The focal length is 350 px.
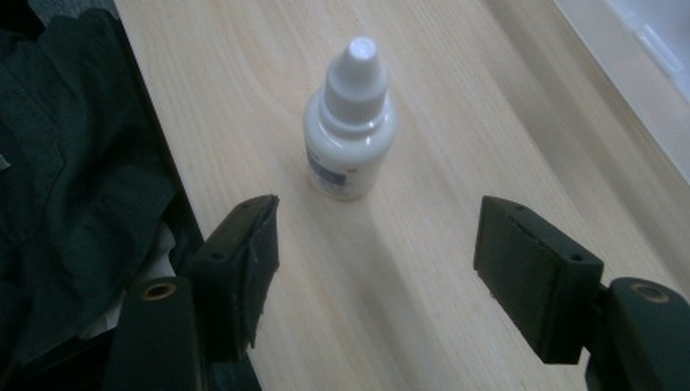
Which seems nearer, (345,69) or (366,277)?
(345,69)

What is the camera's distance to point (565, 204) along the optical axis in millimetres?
163

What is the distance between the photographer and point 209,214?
0.152 m

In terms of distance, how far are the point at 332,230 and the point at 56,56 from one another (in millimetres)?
196

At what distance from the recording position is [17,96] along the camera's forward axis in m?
0.201

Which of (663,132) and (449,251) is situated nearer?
(449,251)

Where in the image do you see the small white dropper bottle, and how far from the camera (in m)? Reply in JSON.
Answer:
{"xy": [350, 129], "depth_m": 0.106}

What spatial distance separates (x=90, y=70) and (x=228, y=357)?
21.5 cm

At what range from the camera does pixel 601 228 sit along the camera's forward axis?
16.1cm

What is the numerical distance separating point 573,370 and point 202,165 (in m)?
0.175

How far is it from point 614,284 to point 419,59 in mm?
141

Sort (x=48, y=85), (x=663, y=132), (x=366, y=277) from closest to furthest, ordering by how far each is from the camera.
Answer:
(x=366, y=277), (x=663, y=132), (x=48, y=85)

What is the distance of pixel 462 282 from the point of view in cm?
15.2

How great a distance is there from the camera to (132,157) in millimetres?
210

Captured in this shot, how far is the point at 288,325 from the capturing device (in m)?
0.143

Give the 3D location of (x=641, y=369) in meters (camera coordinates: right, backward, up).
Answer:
(0.044, -0.051, -0.025)

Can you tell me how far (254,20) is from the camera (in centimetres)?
17.7

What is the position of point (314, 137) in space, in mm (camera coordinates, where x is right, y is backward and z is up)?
(-9, -113, 19)
